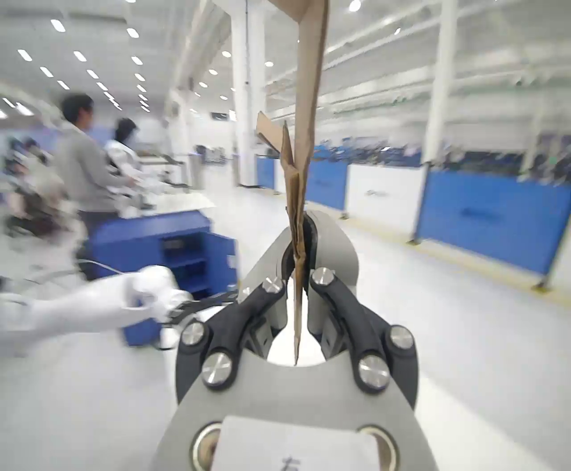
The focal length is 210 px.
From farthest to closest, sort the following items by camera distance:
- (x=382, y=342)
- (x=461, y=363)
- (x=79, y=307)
(x=461, y=363)
(x=79, y=307)
(x=382, y=342)

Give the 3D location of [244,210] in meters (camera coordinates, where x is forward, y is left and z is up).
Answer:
(4.727, 1.044, 0.262)

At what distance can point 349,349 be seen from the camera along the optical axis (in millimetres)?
65

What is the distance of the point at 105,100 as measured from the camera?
16.275 ft

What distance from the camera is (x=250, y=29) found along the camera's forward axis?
3.83 m

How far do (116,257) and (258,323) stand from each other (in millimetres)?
1460

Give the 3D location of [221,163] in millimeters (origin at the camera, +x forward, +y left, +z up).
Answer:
(6311, 2081, 1737)

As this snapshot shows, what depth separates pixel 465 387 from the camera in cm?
121.8

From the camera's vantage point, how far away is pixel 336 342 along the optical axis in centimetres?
7.7

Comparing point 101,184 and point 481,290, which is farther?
point 481,290

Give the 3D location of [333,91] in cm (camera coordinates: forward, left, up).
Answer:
(497.6, -97.7, 306.4)

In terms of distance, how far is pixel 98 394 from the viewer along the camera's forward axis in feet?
3.33

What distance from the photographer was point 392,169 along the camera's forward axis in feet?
10.92

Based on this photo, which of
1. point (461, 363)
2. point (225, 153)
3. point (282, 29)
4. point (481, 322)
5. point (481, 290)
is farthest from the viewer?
point (225, 153)

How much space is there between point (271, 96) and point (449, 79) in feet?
13.62

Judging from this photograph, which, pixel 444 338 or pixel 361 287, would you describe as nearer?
pixel 444 338

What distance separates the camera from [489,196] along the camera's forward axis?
2.34 m

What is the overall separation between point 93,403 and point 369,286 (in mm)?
2273

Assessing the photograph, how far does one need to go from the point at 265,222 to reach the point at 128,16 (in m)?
4.38

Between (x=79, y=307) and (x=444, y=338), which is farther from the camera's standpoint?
(x=444, y=338)

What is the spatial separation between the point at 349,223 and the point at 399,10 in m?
3.65

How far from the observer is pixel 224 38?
4303mm

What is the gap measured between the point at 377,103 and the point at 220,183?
4393mm
